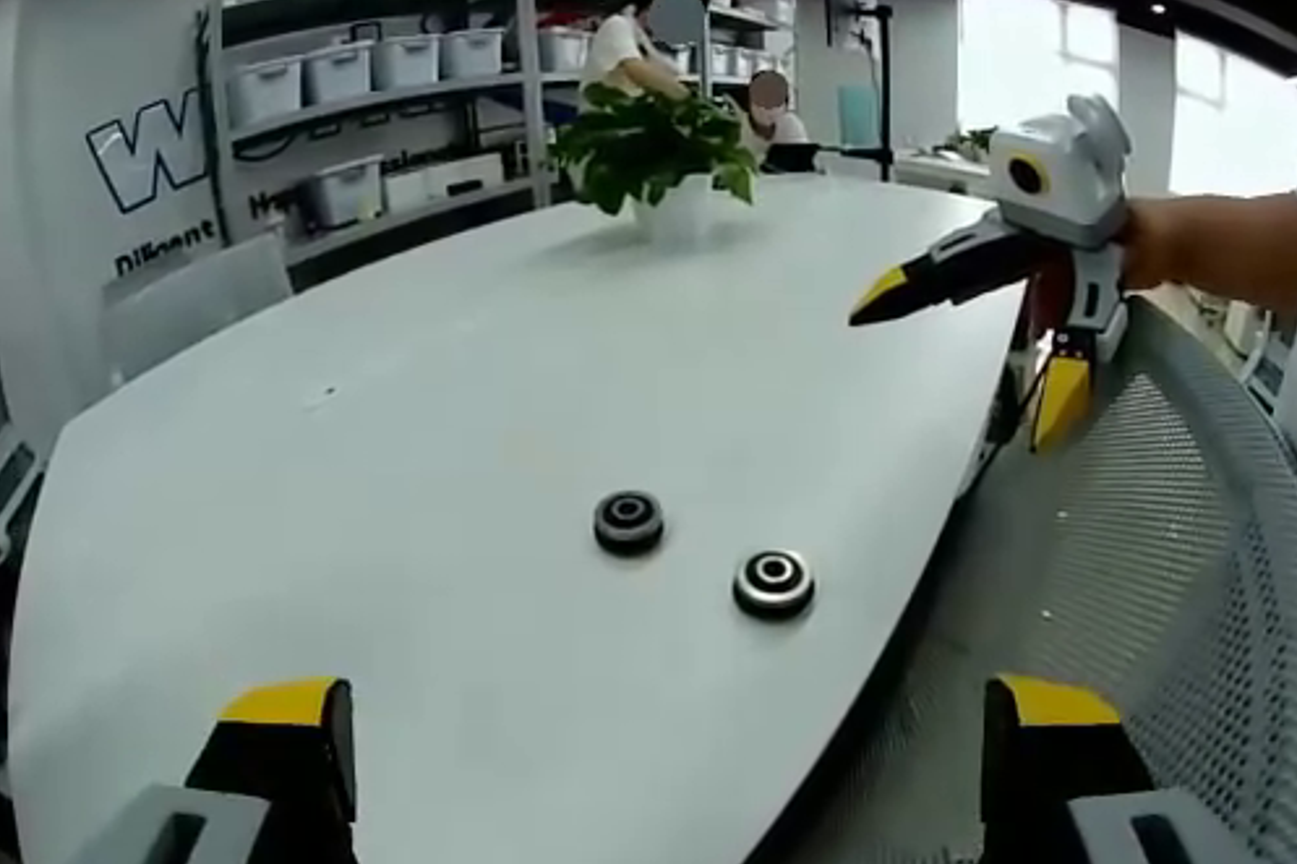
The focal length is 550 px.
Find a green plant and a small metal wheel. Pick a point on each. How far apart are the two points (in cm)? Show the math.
Green plant: pixel (635, 144), depth ≈ 82.4 cm
Small metal wheel: pixel (773, 588), depth ≈ 28.2 cm
Offset across the image ≈ 57.9 cm
Depth offset = 82.4 − 28.2 = 54.2 cm
Straight-line distance = √(offset across the image² + depth offset²) = √(57.9² + 54.2²) = 79.3 cm
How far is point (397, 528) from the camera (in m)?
0.35
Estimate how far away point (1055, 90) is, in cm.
349.5
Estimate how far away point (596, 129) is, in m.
0.83
